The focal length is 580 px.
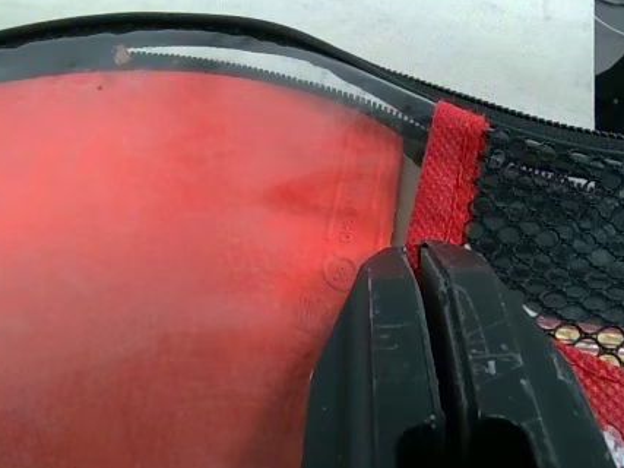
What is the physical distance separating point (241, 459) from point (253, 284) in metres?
0.03

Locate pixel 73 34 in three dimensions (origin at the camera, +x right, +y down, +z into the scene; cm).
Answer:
(-5.7, -4.8, 14.0)

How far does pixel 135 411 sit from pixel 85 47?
8.8cm

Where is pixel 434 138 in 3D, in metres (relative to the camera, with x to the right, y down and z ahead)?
(0.025, -0.019, 0.113)

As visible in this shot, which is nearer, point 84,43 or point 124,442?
point 124,442

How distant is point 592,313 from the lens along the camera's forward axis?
0.335 ft

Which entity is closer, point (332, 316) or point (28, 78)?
point (332, 316)

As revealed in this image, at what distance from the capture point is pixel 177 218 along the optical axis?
0.11 metres

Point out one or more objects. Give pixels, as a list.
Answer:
- red band (444, 177)

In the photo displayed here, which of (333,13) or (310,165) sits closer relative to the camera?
(310,165)

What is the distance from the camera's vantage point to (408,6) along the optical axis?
18.3cm

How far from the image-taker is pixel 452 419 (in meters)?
0.06

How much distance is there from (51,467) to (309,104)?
81mm

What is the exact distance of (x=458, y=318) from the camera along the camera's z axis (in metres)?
0.07

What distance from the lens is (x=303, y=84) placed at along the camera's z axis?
0.413 feet

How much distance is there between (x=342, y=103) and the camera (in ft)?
0.40

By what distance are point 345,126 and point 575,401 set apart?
7.5 cm

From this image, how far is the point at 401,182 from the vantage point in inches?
4.47
